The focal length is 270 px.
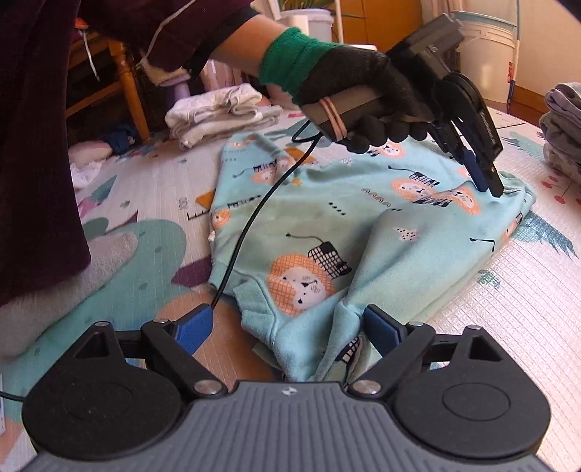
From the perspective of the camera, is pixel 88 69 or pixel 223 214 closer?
pixel 223 214

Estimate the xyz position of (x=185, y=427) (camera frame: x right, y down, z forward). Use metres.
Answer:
(-0.020, 0.036, 0.042)

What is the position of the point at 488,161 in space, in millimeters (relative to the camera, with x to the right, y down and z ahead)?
(203, -85, 208)

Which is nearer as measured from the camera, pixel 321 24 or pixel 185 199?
pixel 185 199

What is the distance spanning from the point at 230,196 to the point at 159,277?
140 millimetres

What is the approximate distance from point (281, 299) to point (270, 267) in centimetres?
3.9

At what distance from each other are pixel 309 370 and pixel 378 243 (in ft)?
0.38

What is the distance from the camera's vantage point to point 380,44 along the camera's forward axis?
1.26 metres

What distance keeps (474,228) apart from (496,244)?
0.03 m

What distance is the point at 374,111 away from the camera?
0.711 feet

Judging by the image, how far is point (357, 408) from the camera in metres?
0.05

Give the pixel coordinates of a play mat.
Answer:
(526,290)

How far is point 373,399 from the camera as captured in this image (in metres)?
0.05

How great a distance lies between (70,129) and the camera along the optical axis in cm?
77.0

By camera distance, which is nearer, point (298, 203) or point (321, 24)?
point (298, 203)

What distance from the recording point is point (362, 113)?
21.8 cm

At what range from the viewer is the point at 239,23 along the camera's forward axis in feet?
0.62

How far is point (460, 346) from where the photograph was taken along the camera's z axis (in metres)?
0.07
